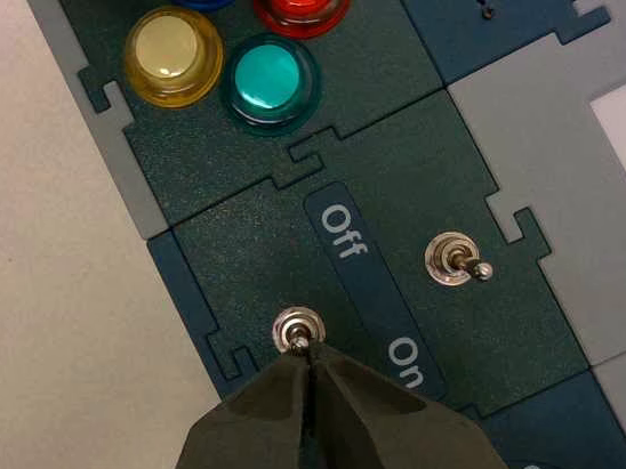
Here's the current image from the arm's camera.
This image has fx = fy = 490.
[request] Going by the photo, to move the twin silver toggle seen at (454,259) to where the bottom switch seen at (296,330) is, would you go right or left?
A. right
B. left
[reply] B
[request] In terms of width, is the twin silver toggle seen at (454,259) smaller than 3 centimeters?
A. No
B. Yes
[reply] B
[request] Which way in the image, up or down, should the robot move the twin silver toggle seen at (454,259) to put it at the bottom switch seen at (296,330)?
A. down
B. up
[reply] A
